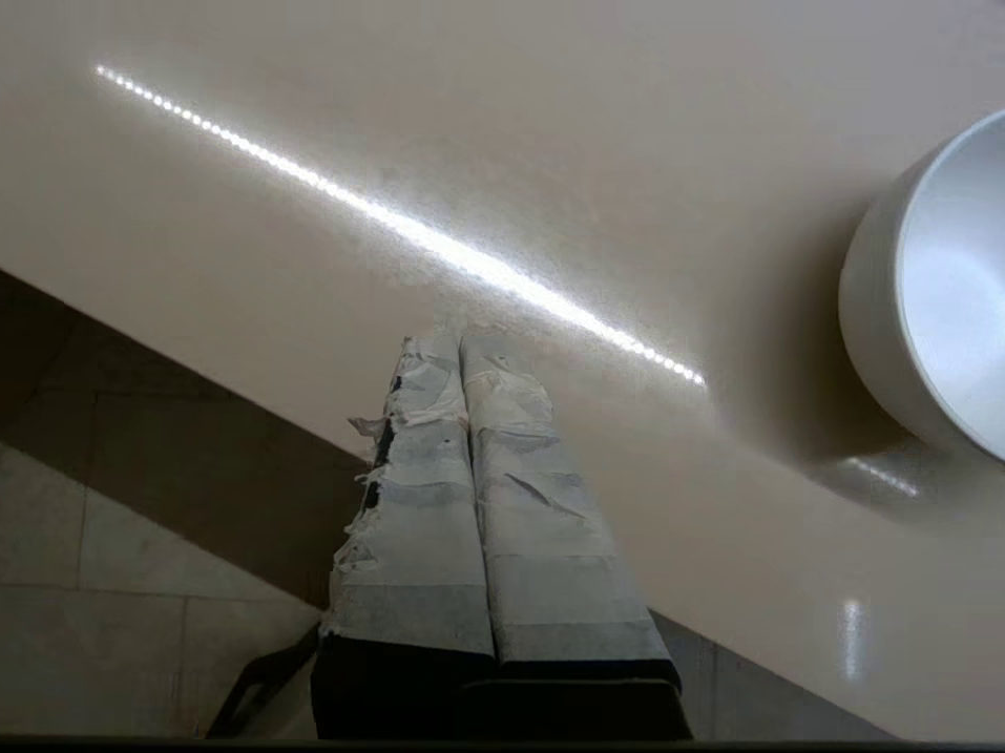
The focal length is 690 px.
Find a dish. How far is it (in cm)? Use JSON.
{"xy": [967, 284], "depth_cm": 24.1}
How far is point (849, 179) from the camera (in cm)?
26.1
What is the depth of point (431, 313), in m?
0.253
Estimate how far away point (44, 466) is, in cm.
114.3
